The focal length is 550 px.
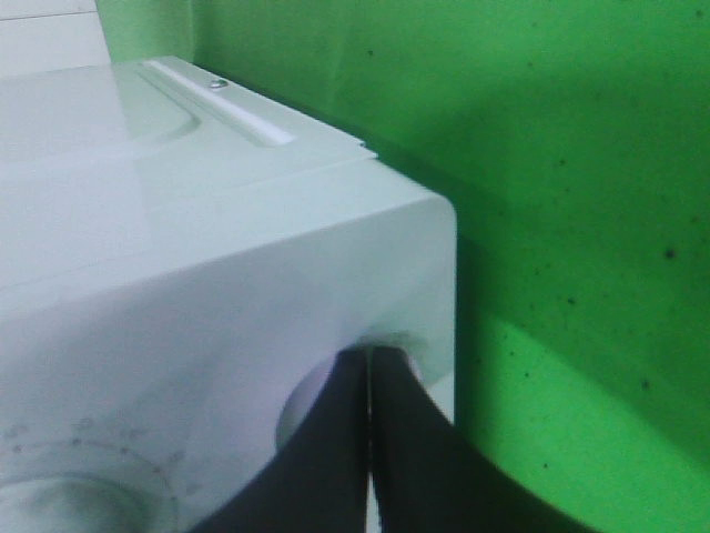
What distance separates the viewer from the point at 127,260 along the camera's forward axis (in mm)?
95

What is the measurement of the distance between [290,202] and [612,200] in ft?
0.198

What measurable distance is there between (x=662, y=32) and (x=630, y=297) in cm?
4.4

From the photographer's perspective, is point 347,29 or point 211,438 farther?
point 347,29

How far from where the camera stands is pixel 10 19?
0.642 meters

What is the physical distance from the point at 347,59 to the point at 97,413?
0.390ft

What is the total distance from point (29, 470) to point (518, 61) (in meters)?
0.112

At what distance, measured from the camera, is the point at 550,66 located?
0.102 metres

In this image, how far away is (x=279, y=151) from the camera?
14.4 cm

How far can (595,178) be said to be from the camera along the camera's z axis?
10.0 cm

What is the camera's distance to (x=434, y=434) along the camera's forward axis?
8.3 cm

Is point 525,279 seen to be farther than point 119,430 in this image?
Yes

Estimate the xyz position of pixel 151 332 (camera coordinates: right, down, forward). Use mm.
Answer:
(-34, 14, 92)

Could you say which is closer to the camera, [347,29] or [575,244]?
[575,244]

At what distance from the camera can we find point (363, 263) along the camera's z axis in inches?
4.20

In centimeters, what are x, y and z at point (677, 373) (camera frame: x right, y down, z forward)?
(5.4, 2.1, 9.4)

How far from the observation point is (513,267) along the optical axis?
0.124 meters
